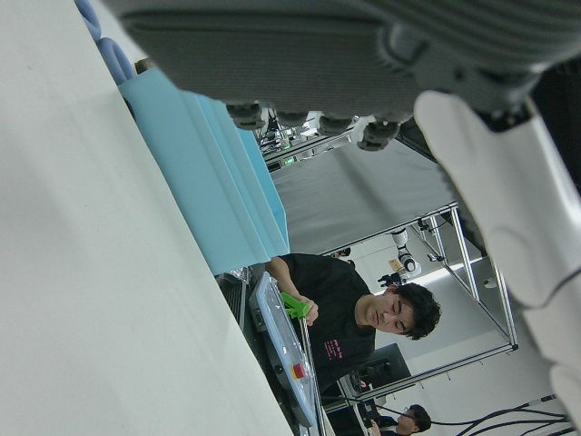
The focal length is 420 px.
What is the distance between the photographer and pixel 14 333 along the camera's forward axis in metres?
0.246

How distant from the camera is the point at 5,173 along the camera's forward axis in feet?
0.946

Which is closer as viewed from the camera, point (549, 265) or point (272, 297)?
point (549, 265)

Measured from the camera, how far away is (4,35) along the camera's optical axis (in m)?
0.345

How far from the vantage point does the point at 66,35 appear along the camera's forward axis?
45.6cm

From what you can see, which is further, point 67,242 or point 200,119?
point 200,119

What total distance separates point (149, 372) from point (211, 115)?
1.101ft

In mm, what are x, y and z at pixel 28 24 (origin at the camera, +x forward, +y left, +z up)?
(388, 244, 178)

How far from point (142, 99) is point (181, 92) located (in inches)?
2.17

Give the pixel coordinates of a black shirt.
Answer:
(340, 310)

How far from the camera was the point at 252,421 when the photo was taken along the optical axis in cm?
57.8

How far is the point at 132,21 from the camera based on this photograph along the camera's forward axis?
80 mm

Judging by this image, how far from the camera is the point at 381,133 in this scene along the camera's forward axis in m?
0.172

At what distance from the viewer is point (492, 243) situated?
0.319ft

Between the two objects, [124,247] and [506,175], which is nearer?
[506,175]

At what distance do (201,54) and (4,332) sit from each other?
0.236 m

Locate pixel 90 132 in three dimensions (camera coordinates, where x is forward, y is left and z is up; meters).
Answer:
(0.428, 0.206, 0.086)
